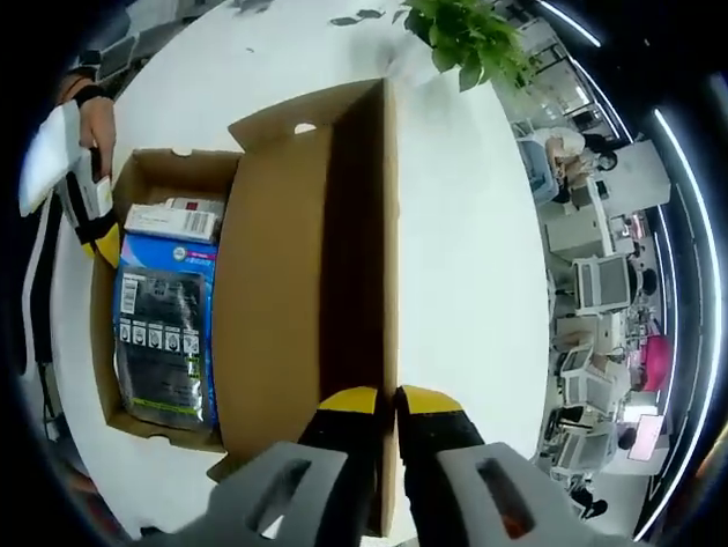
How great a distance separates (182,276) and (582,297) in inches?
91.14

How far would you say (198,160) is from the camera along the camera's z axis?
0.657 feet

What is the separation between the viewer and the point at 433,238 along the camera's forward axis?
0.419 m

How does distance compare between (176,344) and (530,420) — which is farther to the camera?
(530,420)

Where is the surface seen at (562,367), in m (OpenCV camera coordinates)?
(1.745, 0.831, 1.508)

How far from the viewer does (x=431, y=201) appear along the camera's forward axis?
17.06 inches

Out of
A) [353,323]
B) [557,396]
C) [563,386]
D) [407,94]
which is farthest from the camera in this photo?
[557,396]

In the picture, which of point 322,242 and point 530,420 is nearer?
point 322,242

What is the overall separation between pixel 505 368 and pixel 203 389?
568 millimetres

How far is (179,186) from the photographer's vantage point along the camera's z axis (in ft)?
0.735

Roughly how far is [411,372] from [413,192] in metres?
0.310

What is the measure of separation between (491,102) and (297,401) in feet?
3.654

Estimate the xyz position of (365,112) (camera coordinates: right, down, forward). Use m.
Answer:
(-0.001, -0.131, 0.168)

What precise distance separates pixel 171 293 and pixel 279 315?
13.7 centimetres

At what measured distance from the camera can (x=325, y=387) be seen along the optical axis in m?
0.142

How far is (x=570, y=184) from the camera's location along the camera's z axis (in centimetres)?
170.9

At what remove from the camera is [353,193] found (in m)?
0.160

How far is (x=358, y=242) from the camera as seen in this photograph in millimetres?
151

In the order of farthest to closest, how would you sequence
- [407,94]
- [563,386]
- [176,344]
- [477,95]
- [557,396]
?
[557,396]
[563,386]
[477,95]
[407,94]
[176,344]

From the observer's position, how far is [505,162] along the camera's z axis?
2.024 ft

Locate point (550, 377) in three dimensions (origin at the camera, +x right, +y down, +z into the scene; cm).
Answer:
(186.5, 105.0, 175.3)

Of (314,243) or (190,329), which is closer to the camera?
(314,243)

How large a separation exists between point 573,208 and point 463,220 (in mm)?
2589
